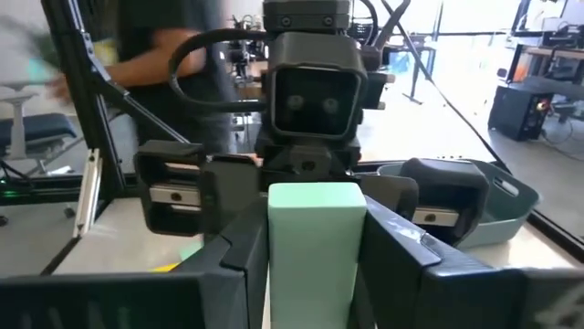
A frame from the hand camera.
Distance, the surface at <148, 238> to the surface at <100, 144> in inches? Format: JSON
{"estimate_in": 7.7}

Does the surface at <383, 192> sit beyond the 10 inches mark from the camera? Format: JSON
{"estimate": false}

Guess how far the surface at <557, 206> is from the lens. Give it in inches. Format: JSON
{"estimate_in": 73.9}

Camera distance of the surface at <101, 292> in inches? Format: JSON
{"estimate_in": 1.4}

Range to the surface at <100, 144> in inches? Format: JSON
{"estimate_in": 20.5}

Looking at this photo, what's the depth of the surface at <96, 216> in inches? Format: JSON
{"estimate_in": 20.2}

